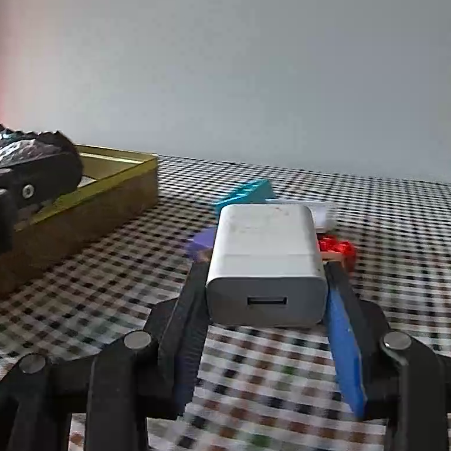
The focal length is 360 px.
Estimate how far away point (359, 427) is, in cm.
12.8
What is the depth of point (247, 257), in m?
0.110
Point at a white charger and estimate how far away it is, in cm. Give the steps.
Position in the image: (268, 261)
Edge pixels: (210, 265), (323, 265)
Apparent size = 323 − 210 = 113 px
True size ≈ 3.4 cm
Depth = focal length × true size ÷ apparent size = 360 × 3.4 ÷ 113 = 10.8 cm
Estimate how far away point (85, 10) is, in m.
0.612
